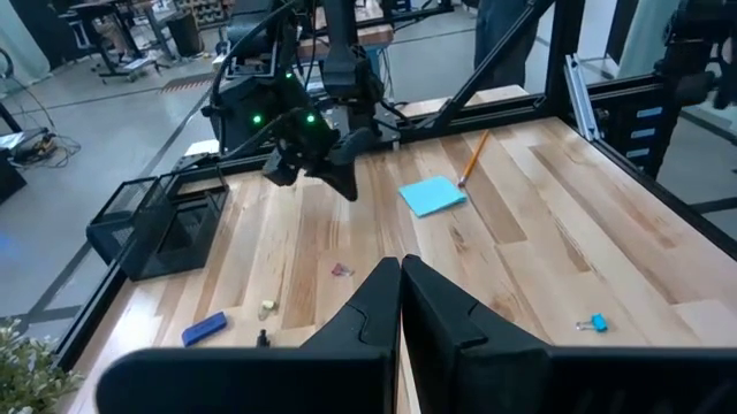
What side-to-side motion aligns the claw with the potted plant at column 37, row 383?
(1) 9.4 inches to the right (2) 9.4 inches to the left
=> (2) 9.4 inches to the left
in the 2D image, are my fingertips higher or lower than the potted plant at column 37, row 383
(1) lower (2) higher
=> (2) higher
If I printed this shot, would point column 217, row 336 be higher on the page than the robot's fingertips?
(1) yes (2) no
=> (2) no
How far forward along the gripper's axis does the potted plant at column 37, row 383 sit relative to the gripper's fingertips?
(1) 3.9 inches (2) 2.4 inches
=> (1) 3.9 inches
